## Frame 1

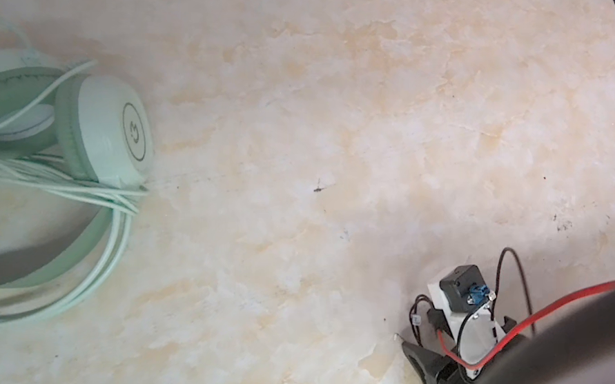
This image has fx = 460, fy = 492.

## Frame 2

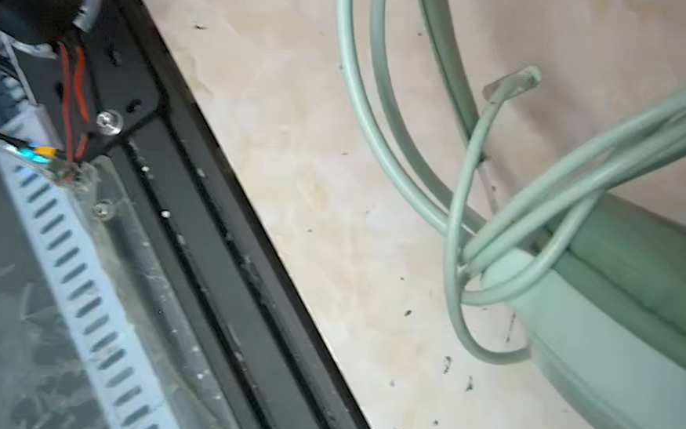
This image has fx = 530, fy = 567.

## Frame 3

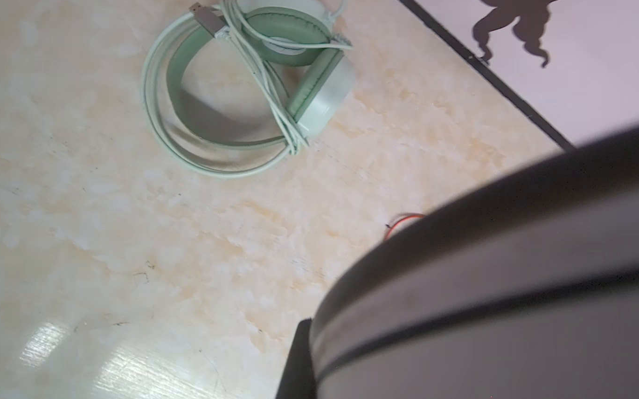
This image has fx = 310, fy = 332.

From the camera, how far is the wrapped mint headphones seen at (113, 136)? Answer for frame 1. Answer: 46.7 centimeters
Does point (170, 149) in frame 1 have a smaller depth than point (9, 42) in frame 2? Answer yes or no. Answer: no
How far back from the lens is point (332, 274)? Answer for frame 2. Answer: 30.0 centimeters
